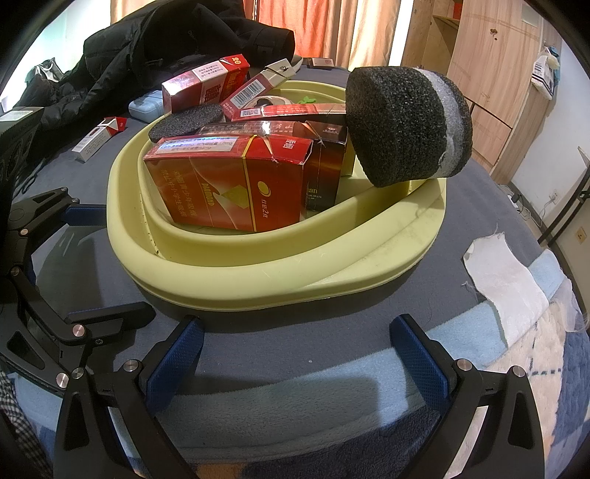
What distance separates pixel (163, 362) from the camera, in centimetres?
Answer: About 7.1cm.
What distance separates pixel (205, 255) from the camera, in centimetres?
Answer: About 10.6cm.
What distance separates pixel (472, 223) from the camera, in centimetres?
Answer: About 16.9cm.
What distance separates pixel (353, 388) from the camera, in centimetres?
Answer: About 9.6cm.
